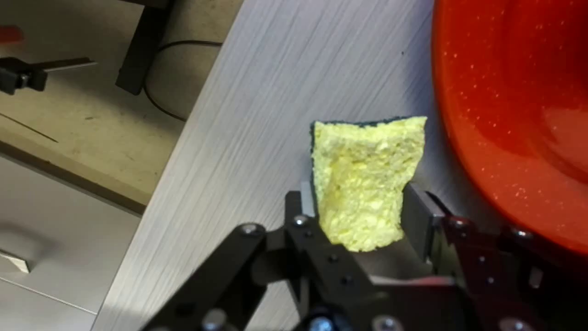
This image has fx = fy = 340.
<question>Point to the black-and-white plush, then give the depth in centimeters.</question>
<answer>not in view</answer>
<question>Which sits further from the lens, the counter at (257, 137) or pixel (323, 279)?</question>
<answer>counter at (257, 137)</answer>
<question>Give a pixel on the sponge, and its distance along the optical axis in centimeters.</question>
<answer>(372, 170), 16 centimeters</answer>
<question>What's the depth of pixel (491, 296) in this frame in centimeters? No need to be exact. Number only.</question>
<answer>8</answer>
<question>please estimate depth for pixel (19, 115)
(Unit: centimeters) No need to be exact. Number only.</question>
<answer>111</answer>
